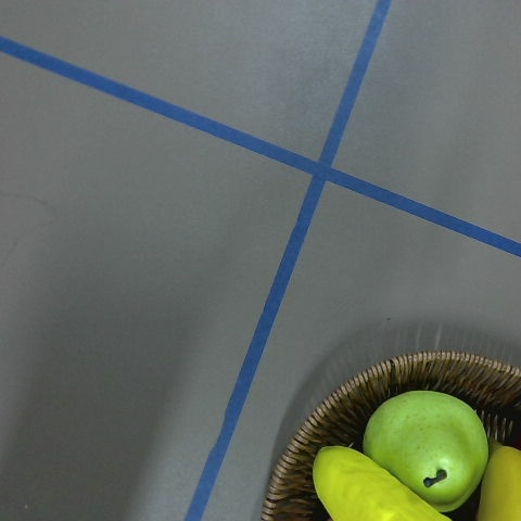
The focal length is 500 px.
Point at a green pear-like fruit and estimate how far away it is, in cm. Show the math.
Position in the image: (424, 436)
Edge pixels: (401, 480), (462, 401)
Size in the image = sqrt((462 - 401)**2 + (480 - 401)**2) = 100 px
True size ~ 5.9 cm
Depth = focal length * true size / size in the image = 500 * 5.9 / 100 = 29.5 cm
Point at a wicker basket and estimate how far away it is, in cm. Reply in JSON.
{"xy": [505, 393], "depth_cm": 34.1}
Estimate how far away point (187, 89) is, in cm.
35.3
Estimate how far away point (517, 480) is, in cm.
28.1
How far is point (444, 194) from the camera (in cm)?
37.8
